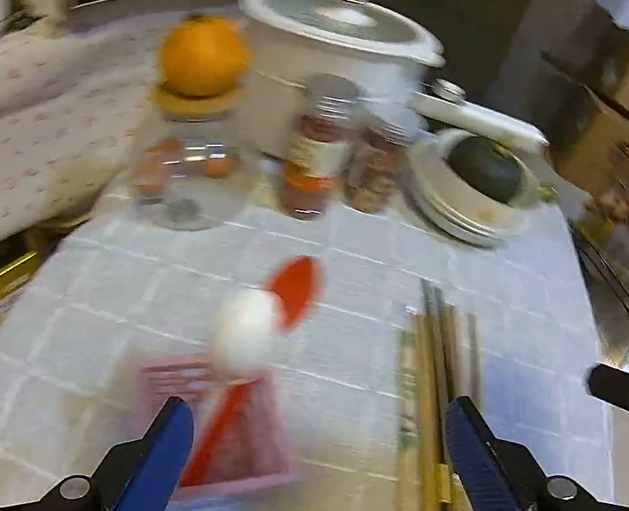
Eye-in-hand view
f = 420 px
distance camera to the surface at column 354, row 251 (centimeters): 43.8
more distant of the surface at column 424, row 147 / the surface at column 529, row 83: surface at column 529, row 83
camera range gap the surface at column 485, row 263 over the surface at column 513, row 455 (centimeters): 39.9
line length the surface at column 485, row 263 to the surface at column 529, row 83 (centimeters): 40.8
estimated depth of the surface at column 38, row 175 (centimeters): 47.7
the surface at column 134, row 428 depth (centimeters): 27.1
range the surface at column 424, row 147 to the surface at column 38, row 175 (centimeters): 50.9
